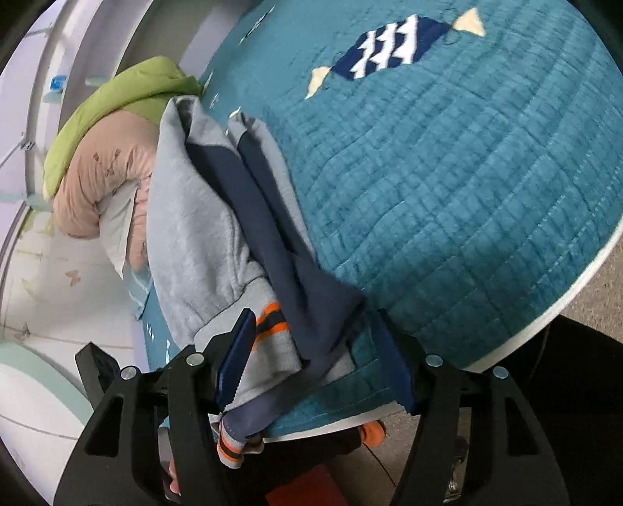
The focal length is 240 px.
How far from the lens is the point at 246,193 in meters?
0.154

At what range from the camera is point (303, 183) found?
0.477 ft

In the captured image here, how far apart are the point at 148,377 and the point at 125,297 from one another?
1.106m

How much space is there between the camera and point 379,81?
0.105 meters

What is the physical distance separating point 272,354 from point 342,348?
0.038m

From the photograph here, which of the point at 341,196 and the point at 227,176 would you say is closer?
the point at 341,196

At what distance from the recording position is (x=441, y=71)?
0.249ft

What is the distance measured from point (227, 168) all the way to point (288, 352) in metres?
0.131

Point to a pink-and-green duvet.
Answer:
[101, 171]

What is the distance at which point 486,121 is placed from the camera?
0.064 metres

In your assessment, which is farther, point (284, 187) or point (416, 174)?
point (284, 187)

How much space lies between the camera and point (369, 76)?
0.362 ft

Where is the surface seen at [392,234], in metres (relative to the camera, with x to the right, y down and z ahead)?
(0.035, -0.008, 0.098)

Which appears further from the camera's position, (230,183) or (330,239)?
(230,183)

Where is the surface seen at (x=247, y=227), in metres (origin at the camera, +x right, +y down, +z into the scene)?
(-0.040, -0.017, 0.147)

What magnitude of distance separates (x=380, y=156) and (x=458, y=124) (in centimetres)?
4.1

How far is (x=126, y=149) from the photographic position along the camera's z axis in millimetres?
400

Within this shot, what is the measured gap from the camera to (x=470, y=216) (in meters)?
0.073
